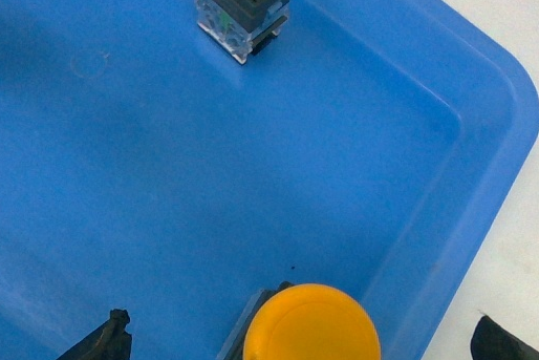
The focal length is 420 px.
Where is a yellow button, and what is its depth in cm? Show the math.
Pixel: (308, 357)
Opposite edges: (243, 357), (381, 357)
Apparent span = 381 - 243 = 138 px
True span ~ 3.7 cm
Distance from the camera = focal length * true span / apparent span = 420 * 3.7 / 138 = 11.3 cm
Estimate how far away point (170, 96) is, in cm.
19.7
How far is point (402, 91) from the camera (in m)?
0.221
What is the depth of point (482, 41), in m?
0.203
